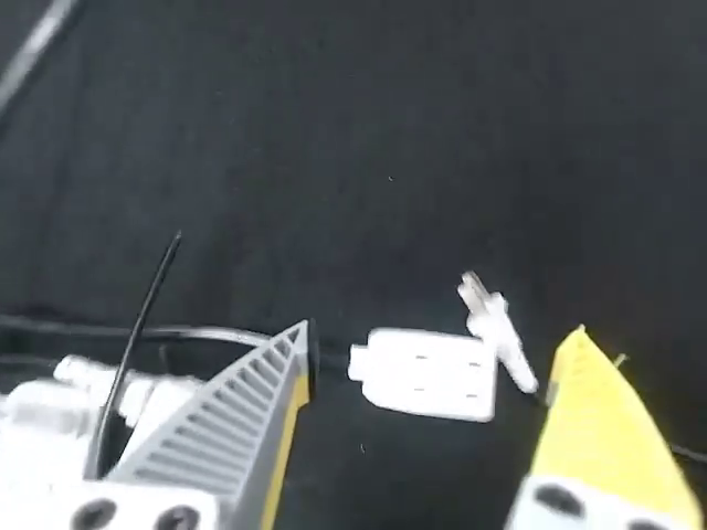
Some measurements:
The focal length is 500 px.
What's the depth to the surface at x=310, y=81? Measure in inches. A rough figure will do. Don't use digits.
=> nine inches
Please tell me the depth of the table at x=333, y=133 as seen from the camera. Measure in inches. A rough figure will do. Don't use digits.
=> nine inches
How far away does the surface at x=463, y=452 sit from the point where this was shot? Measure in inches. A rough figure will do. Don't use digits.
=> eight inches
